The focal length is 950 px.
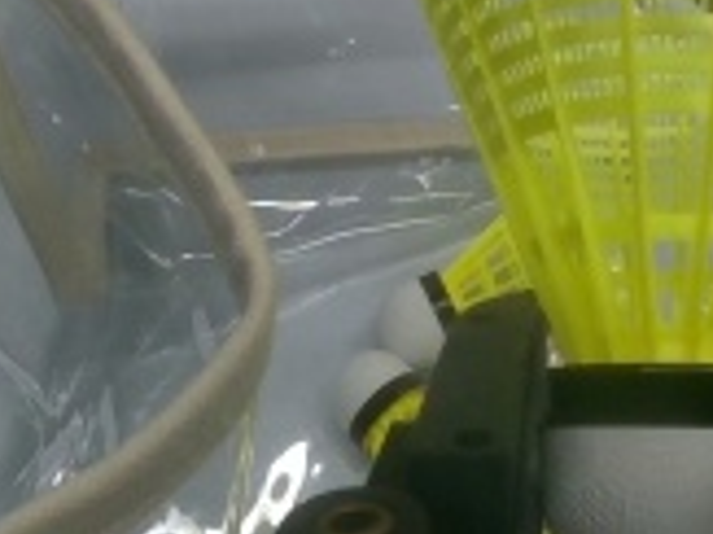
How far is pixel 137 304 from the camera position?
0.297m

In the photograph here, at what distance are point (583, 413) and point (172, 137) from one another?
0.065 metres

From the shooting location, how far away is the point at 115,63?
5.28 inches

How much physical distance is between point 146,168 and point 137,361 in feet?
0.198

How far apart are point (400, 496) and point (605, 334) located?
37 mm

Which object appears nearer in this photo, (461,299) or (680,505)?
(680,505)

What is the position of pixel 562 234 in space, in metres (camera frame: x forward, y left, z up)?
(0.103, -0.023, 0.004)

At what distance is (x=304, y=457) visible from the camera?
28.5cm

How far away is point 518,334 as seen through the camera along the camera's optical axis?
3.82 inches

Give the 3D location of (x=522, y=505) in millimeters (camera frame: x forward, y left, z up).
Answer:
(74, -13, -19)

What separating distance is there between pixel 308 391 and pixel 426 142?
94mm

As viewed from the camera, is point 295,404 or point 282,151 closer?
point 295,404

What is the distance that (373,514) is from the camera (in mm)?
73

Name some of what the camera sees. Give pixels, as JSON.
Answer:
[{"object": "light yellow plastic shuttlecock", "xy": [671, 72]}]

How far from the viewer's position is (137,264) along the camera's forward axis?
0.302 meters

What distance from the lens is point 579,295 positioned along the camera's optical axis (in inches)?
4.05

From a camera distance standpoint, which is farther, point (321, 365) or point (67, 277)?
point (321, 365)

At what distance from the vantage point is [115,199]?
1.008 ft
